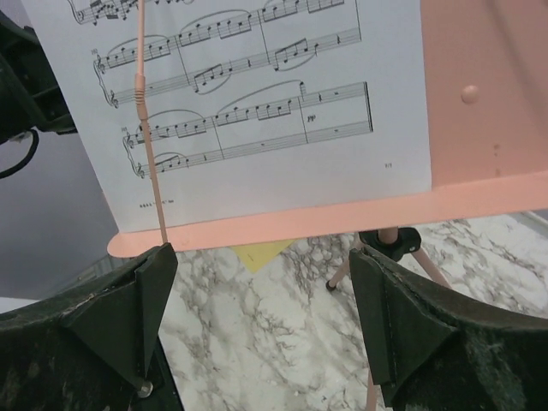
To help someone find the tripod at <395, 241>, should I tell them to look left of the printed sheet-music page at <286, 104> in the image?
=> no
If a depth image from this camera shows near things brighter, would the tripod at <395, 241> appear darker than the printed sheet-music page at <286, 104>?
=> yes
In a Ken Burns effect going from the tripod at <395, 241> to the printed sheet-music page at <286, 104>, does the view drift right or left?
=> left
